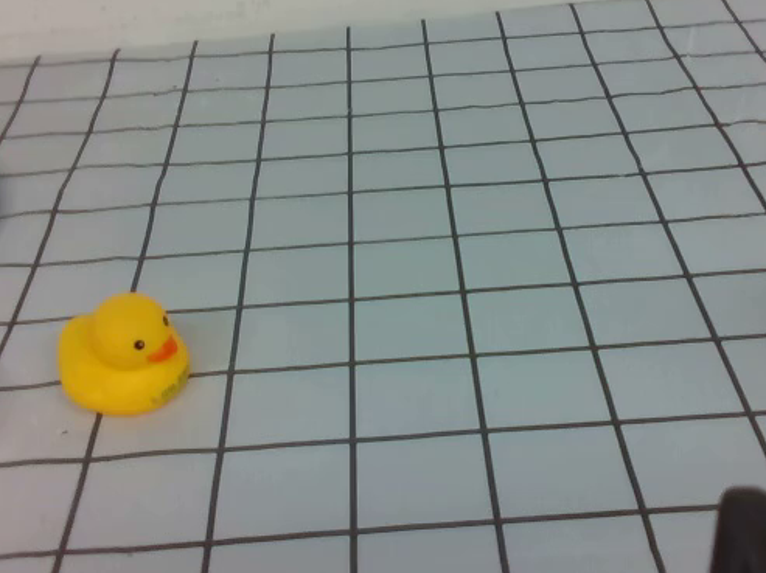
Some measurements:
The estimated width of the duck @ (125, 356) is 4 centimeters.
The duck @ (125, 356) lies at roughly 32 centimeters from the camera.
